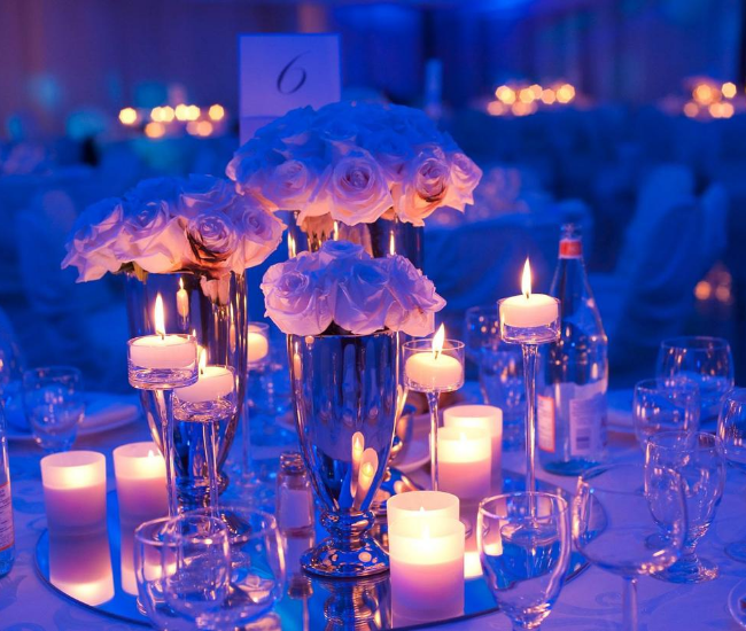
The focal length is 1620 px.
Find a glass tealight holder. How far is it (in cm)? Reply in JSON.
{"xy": [433, 381], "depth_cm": 184.1}
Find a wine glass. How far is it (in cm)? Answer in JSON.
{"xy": [697, 493], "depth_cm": 165.2}
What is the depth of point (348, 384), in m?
1.724
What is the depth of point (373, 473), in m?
1.767
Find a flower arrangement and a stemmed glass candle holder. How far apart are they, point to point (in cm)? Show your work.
Flower arrangement: at (355, 165), depth ≈ 178.9 cm
Stemmed glass candle holder: at (530, 333), depth ≈ 178.3 cm
Difference across the image ≈ 26.8 cm
Depth difference = 178.9 - 178.3 = 0.6 cm
Straight-line distance = sqrt(difference across the image^2 + depth difference^2) = sqrt(26.8^2 + 0.6^2) = 26.8 cm
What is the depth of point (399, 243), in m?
1.959
